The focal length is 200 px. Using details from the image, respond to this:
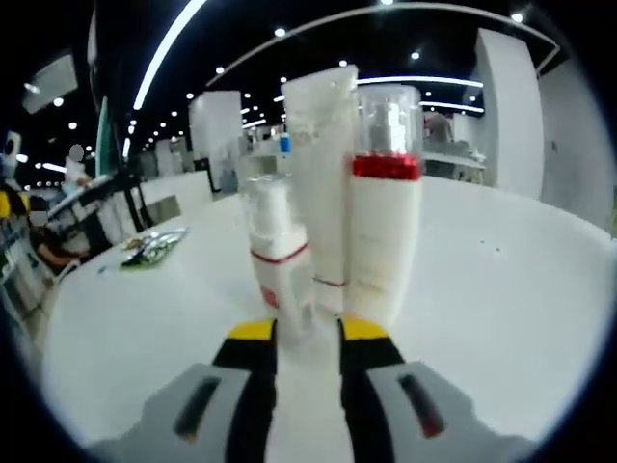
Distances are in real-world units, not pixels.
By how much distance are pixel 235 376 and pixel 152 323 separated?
0.570 feet

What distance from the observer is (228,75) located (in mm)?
3210

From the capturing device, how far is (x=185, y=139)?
171.62 inches

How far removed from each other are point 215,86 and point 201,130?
1.193 meters

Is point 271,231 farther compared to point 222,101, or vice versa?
point 222,101

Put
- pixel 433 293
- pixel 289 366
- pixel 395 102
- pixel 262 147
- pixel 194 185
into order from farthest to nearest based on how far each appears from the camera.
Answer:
pixel 262 147 → pixel 194 185 → pixel 433 293 → pixel 289 366 → pixel 395 102

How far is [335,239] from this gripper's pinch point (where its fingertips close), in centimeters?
5.0

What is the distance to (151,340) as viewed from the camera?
0.414 ft

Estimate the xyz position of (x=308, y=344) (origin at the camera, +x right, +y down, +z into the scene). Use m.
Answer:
(0.000, 0.086, 0.135)

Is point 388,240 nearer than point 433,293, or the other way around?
point 388,240

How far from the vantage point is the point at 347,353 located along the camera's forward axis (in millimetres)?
76

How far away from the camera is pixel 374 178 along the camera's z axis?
0.093 metres

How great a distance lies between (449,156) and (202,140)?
4716 mm

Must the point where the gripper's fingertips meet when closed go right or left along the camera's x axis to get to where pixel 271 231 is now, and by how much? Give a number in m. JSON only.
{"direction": "left", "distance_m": 0.028}

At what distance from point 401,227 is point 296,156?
0.078 metres

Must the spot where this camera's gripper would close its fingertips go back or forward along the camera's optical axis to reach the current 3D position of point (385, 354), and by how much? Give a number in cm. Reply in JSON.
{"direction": "back", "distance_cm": 5.8}

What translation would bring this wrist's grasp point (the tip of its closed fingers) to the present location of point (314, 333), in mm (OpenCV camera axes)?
(-6, 26, 17)

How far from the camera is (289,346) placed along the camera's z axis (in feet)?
0.439

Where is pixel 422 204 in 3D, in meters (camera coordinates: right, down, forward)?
(0.253, -0.058, 0.394)

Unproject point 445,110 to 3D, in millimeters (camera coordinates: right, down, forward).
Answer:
(3948, -3443, 4030)

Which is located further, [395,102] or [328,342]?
[328,342]

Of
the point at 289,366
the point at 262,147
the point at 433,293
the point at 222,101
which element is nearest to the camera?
the point at 289,366

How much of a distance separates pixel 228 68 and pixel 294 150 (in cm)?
430.0

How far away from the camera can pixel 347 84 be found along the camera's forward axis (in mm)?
95

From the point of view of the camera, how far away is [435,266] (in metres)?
0.198

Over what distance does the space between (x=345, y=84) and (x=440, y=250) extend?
232mm

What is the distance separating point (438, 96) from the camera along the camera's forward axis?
3.940 metres
